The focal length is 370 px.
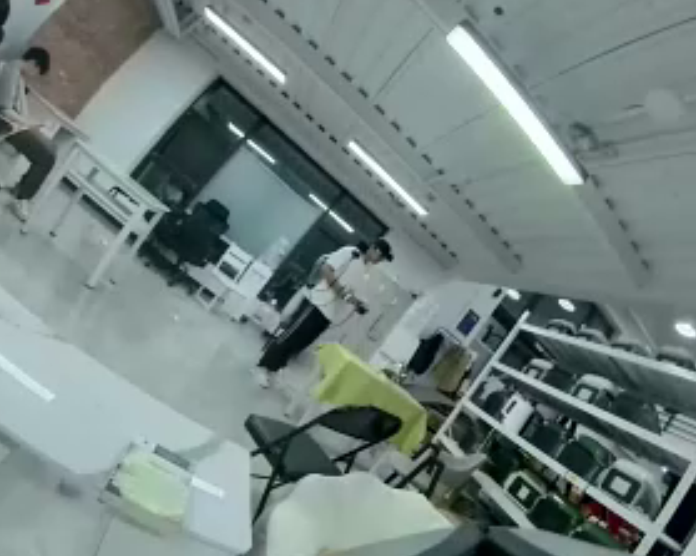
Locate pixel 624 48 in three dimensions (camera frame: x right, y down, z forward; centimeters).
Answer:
(134.1, -131.8, 152.8)

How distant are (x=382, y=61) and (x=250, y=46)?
1648mm

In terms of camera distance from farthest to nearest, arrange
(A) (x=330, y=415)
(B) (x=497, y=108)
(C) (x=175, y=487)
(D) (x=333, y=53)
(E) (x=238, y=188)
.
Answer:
(E) (x=238, y=188), (D) (x=333, y=53), (B) (x=497, y=108), (A) (x=330, y=415), (C) (x=175, y=487)

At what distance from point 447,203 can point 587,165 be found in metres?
2.124

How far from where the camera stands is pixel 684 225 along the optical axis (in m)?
1.983

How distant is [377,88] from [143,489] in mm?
4005

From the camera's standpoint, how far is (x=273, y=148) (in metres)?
5.157

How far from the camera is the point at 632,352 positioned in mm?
2085

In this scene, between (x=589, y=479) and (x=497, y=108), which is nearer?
(x=589, y=479)

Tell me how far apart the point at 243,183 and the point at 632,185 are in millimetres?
4474

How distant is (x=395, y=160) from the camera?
15.118ft

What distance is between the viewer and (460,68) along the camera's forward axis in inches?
108.01

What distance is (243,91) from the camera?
16.548ft

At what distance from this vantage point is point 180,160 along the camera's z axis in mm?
5118

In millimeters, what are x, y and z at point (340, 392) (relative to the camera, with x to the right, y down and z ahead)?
(-80, 855, 2808)

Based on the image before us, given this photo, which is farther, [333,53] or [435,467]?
[333,53]

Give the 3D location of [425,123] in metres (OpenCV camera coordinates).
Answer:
(0.722, -1.613, 3.794)

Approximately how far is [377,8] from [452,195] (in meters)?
2.287

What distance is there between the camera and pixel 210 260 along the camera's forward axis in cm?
515.0

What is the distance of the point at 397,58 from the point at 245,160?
2566 millimetres

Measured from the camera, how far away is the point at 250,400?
10.732 feet

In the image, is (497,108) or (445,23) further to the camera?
(497,108)

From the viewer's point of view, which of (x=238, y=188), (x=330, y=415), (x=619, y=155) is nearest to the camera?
(x=330, y=415)
